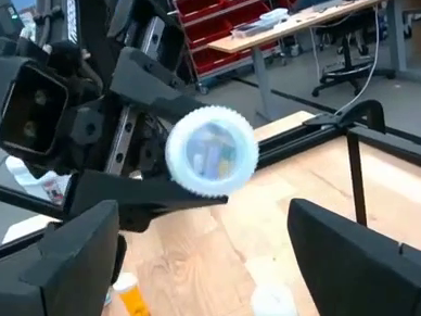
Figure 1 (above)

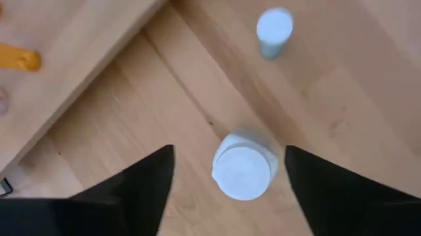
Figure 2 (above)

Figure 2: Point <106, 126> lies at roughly 10.5 in from the camera.
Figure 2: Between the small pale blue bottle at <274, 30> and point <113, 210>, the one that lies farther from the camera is the small pale blue bottle at <274, 30>.
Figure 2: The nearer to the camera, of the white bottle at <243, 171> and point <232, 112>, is the white bottle at <243, 171>.
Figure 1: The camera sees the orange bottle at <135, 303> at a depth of 16.0 in.
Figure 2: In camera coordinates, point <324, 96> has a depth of 8.3 in.
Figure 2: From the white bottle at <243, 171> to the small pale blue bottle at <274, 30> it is 4.3 in.
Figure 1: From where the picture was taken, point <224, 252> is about 19.6 in away.
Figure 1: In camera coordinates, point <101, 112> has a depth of 8.2 in.
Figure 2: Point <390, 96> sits 7.9 in from the camera.
